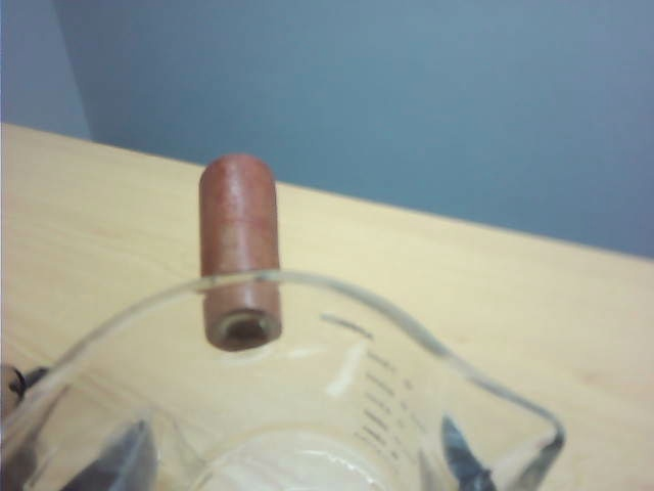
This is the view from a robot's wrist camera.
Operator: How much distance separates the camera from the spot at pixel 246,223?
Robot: Depth: 4.0 inches.
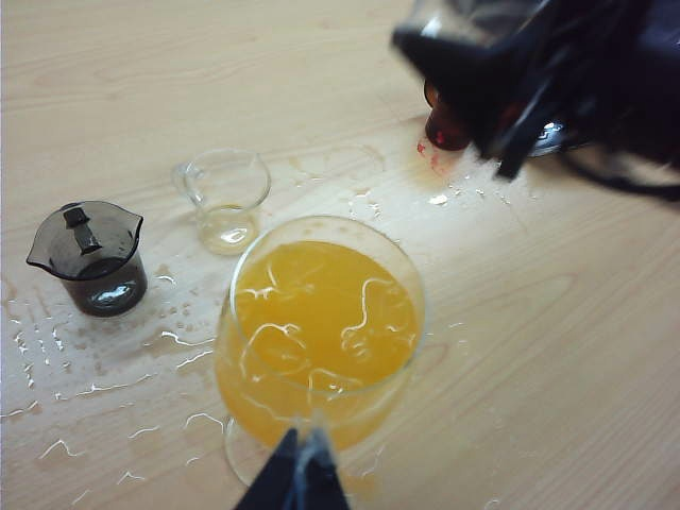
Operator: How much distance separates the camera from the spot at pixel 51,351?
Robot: Depth: 12.6 inches.
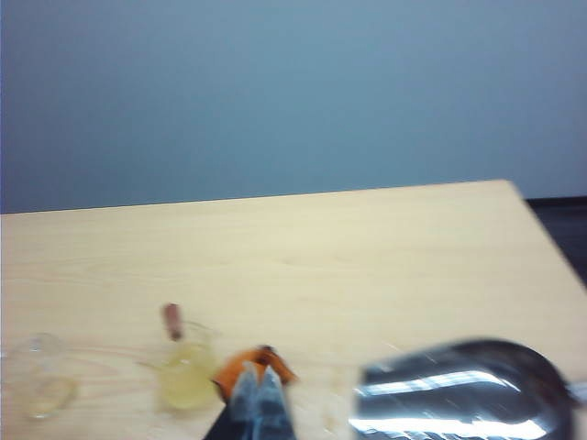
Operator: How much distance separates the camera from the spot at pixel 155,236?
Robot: Depth: 27.0 inches.
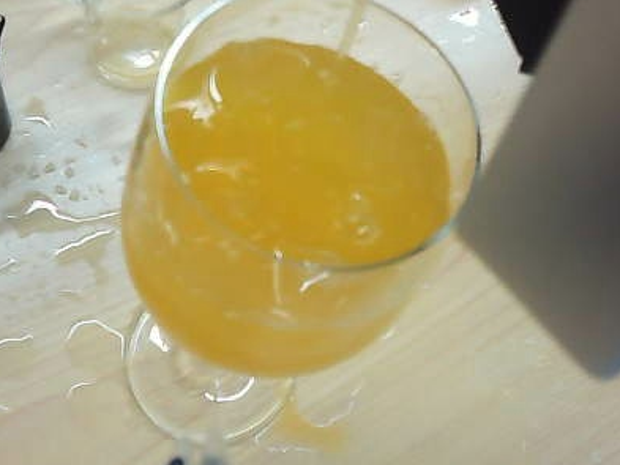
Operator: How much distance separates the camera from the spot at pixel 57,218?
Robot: Depth: 12.8 inches.
